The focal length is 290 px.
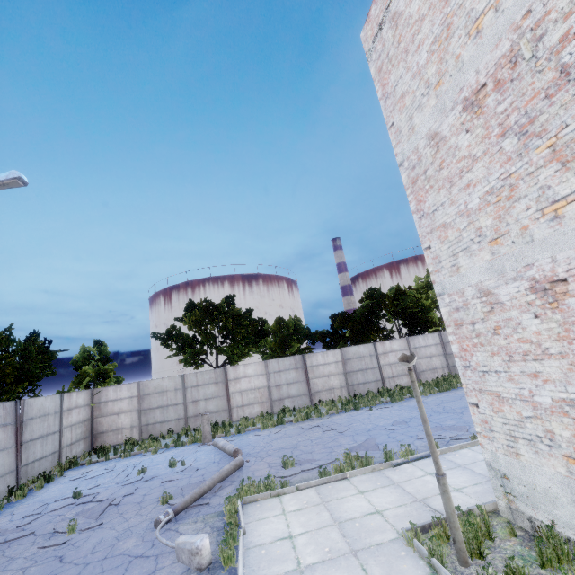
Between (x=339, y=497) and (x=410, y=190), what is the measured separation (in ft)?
26.1

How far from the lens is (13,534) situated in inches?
327

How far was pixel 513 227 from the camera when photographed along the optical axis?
4703mm

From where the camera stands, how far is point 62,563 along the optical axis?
253 inches

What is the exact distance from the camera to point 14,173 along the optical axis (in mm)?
8562

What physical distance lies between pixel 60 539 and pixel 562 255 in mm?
12509

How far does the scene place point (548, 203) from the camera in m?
4.16

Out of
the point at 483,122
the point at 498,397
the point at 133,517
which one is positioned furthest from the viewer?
the point at 133,517

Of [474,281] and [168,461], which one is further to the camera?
[168,461]

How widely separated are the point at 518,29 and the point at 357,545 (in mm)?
9039

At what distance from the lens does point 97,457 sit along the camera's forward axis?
620 inches

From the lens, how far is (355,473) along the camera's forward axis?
838 centimetres

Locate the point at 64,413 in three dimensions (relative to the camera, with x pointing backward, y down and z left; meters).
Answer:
(-15.84, 6.96, 12.30)

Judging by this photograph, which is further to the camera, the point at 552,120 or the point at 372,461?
the point at 372,461

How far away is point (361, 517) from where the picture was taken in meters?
6.32

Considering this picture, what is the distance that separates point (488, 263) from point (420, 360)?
20085 millimetres

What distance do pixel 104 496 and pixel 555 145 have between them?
14.9 m

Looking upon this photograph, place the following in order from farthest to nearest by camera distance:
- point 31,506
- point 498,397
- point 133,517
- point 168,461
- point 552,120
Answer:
point 168,461, point 31,506, point 133,517, point 498,397, point 552,120

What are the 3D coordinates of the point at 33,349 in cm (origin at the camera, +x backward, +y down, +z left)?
(-1659, 360, 1465)

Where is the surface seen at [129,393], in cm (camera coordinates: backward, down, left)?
(-1930, 715, 1058)

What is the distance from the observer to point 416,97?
6.57 meters

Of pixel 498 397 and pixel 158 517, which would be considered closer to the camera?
pixel 498 397

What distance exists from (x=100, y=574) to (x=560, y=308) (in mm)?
9665
